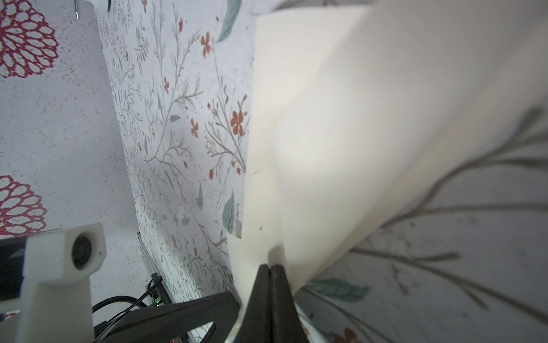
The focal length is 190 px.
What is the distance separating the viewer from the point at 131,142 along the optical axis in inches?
14.77

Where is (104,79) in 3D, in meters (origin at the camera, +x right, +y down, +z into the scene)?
(-0.446, -0.216, 0.504)

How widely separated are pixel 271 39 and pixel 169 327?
0.16 meters

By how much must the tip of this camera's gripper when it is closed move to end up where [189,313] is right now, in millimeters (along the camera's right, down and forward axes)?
(-52, 37, 27)

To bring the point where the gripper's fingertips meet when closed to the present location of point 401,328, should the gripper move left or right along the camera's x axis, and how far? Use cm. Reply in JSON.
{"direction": "right", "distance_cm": 4.0}

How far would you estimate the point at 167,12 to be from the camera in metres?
0.14

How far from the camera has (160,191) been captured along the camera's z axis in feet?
0.86

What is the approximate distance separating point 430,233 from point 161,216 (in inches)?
12.69

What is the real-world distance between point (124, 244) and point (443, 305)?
74.4 centimetres

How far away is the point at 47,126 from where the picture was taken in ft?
1.48

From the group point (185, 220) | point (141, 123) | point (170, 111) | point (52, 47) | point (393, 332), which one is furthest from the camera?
point (52, 47)

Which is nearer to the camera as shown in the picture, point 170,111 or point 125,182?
point 170,111

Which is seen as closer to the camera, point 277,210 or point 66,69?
point 277,210

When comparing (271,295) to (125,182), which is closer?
(271,295)

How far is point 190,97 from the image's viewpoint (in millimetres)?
139

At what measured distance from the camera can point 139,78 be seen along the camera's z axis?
24.3 centimetres

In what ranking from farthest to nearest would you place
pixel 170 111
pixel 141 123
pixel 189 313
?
1. pixel 141 123
2. pixel 170 111
3. pixel 189 313

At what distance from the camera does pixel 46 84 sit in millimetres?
443

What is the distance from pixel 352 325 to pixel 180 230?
0.680 feet

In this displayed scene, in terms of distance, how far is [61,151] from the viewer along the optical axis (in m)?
0.47

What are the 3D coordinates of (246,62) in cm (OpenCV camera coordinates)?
(-1.2, -4.5, 8.9)

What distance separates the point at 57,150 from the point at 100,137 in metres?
0.09

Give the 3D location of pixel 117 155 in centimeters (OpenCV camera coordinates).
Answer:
(-44.1, -3.0, 54.1)

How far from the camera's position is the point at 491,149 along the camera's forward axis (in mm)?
39

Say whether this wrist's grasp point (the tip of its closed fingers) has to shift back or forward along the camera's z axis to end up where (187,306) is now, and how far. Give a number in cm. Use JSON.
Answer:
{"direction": "forward", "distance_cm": 3.4}

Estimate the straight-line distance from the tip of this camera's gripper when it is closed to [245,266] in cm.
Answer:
2.9

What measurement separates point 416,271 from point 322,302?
0.137 feet
